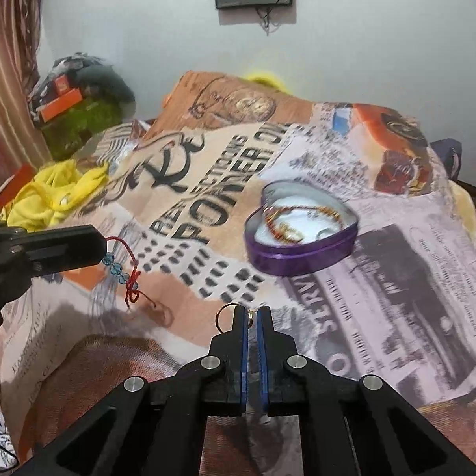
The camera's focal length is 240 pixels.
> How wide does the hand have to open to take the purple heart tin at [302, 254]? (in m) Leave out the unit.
0.097
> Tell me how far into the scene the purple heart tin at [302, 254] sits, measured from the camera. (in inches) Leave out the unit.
7.2
